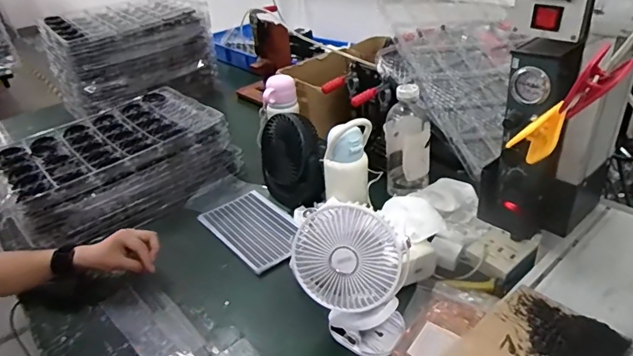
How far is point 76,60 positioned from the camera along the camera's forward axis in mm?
1242

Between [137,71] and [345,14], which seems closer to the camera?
[137,71]

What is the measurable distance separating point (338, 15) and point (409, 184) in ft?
3.28

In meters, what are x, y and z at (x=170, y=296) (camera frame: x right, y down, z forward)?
(-0.243, 0.199, 0.745)

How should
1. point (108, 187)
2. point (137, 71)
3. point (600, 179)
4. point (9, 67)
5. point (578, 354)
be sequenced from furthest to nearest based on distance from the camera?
point (9, 67) > point (137, 71) > point (108, 187) > point (600, 179) > point (578, 354)

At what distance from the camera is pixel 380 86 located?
3.090 ft

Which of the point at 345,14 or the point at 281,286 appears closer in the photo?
the point at 281,286

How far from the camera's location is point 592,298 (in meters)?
0.50

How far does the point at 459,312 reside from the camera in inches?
25.25

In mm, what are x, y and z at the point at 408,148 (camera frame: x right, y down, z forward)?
(177, -57, 862)

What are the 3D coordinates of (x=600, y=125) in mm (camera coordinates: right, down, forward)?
(333, -61, 522)

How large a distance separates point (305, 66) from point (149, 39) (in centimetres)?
49.1

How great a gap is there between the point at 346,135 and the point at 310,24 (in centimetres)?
105.1

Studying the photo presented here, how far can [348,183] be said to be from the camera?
83.6 cm

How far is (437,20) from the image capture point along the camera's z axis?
908mm

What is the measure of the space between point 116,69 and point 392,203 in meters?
0.97

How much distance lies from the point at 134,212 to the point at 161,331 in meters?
0.32

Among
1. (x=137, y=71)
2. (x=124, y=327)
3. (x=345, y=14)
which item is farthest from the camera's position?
(x=345, y=14)

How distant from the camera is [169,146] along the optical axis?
93.8 centimetres

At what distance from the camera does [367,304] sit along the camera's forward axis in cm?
60.1

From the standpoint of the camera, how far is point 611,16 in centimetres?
43.8

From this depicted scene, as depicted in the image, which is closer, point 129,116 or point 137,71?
point 129,116

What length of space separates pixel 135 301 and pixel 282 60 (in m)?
0.94
